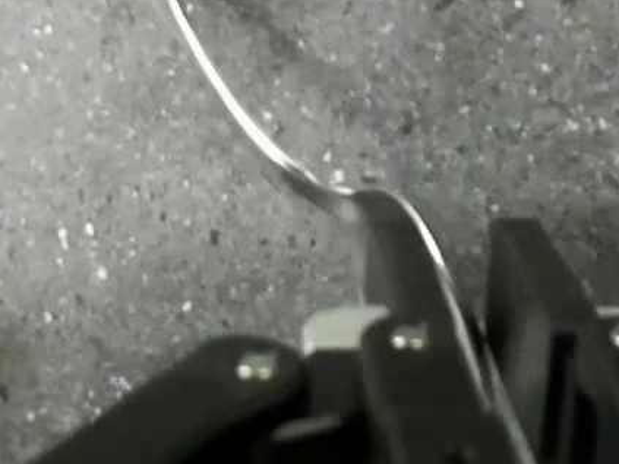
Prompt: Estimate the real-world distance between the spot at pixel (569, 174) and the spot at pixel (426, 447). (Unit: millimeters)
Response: 134

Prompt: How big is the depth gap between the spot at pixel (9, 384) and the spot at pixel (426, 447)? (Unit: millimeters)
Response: 179

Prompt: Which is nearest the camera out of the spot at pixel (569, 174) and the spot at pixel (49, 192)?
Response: spot at pixel (569, 174)

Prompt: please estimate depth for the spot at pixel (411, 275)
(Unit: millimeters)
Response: 148

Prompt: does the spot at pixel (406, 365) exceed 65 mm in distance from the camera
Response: Yes

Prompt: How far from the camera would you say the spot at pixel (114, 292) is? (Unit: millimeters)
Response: 267

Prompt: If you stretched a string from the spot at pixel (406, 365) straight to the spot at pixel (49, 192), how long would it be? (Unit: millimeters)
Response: 174

